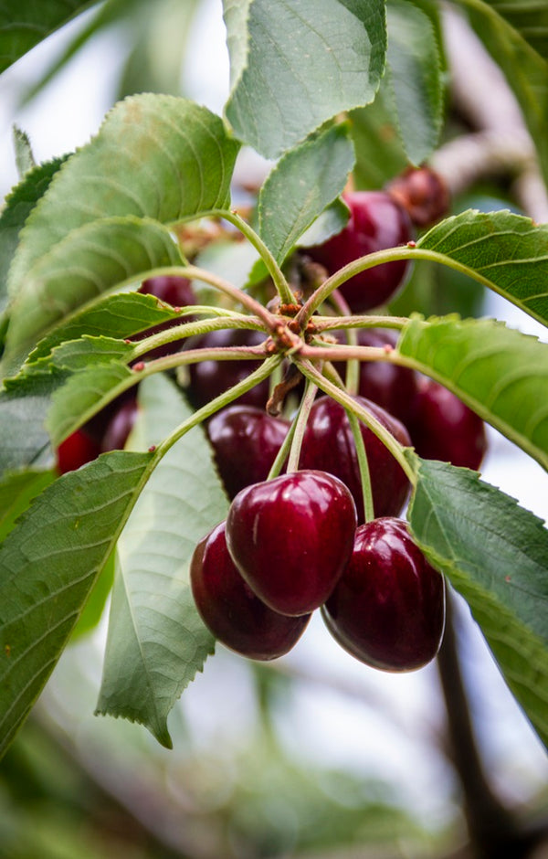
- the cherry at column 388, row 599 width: 2.6 cm
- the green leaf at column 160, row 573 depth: 27.0 cm
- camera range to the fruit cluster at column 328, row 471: 26.1 cm
